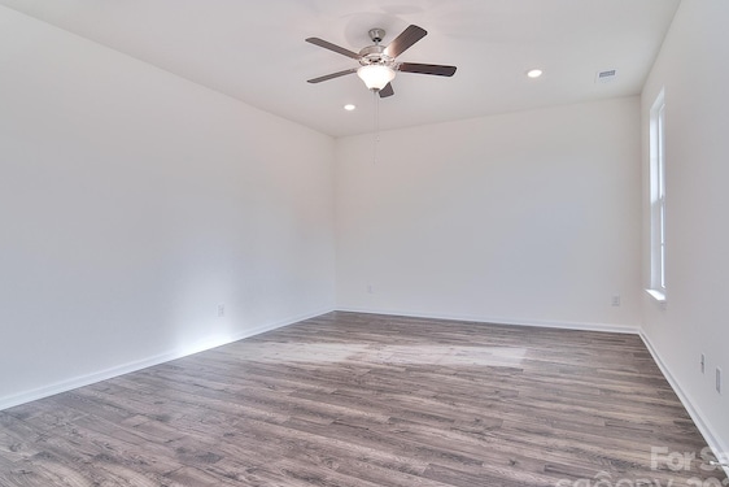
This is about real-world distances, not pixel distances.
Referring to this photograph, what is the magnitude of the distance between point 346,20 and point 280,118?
97.3 inches

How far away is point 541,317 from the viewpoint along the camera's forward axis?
15.8ft

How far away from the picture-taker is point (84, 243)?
121 inches

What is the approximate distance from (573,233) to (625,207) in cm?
59

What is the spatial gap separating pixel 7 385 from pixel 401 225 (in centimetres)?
432

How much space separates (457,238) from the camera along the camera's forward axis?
5.26 metres

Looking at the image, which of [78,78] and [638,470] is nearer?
[638,470]

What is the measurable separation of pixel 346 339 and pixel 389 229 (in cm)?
192

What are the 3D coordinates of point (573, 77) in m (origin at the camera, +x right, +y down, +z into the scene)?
(2.00, -1.58, 3.80)

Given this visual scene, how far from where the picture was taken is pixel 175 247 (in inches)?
149

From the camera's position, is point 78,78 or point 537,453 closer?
point 537,453

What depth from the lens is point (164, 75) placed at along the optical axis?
3650 millimetres

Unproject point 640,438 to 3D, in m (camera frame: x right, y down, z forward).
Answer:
(1.50, 1.06, 2.14)

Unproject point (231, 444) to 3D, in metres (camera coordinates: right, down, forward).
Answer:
(-0.73, 1.10, 2.18)

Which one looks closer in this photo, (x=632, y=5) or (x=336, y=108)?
(x=632, y=5)

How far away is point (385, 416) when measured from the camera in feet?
8.17

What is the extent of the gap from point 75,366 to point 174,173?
178 cm

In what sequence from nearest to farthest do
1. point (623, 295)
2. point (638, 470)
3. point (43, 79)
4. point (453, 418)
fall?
point (638, 470) < point (453, 418) < point (43, 79) < point (623, 295)

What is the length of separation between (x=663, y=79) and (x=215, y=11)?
11.0 ft

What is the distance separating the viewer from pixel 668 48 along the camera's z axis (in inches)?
115

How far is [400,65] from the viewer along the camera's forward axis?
9.37 ft

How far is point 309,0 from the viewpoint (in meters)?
2.54

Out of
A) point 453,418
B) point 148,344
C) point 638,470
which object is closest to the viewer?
point 638,470
